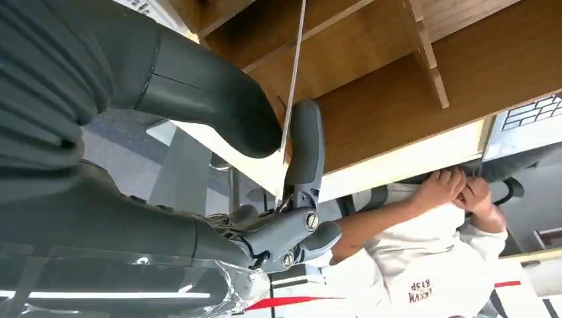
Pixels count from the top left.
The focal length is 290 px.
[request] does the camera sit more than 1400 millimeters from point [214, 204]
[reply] Yes.
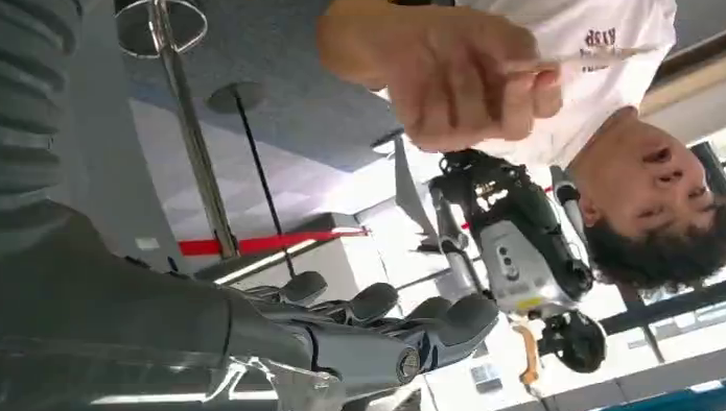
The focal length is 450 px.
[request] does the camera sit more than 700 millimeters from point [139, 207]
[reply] Yes.
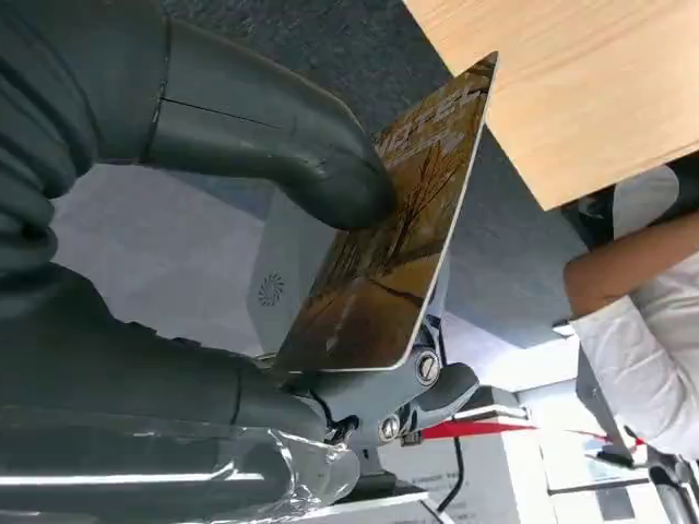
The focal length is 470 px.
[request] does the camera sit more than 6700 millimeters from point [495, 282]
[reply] No.
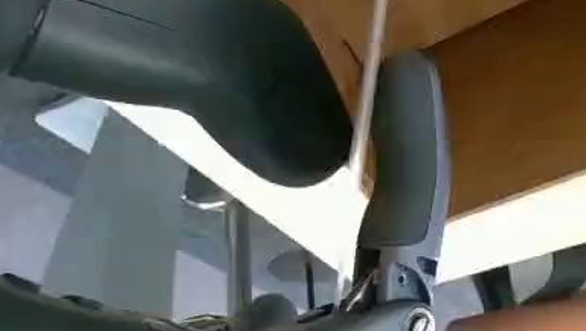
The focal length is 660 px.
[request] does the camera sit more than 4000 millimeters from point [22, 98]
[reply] No.
